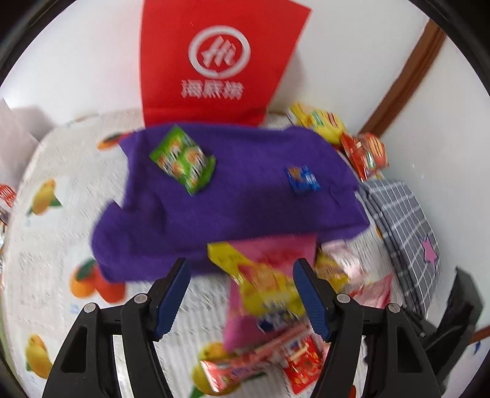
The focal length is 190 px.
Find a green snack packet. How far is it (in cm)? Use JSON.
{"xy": [177, 155], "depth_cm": 21.0}
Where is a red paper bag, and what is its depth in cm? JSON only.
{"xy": [215, 60], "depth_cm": 19.8}
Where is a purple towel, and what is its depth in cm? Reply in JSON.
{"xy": [249, 198], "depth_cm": 25.5}
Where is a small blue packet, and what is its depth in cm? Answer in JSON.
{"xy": [302, 178], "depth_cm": 28.7}
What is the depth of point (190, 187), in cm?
22.0
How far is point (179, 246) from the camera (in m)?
0.197
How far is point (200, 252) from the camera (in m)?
0.171
